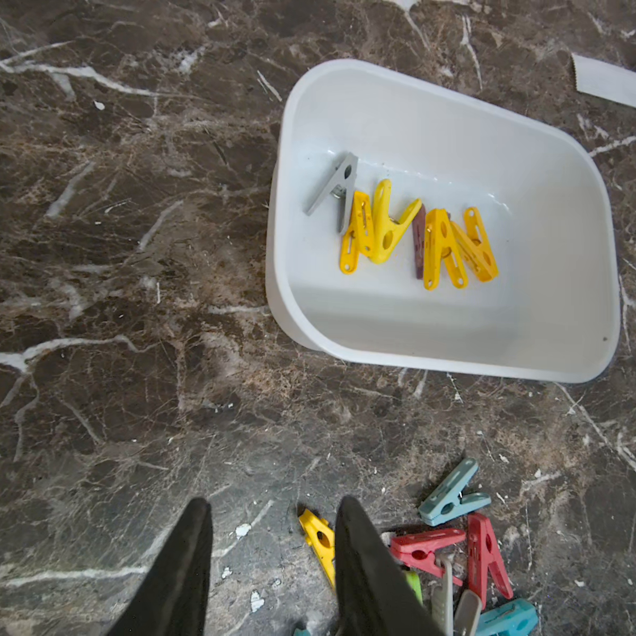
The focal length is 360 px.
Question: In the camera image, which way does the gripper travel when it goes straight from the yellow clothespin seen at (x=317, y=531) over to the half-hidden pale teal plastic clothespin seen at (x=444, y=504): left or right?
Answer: Right.

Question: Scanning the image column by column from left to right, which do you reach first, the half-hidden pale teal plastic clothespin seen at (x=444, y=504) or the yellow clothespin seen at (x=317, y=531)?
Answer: The yellow clothespin.

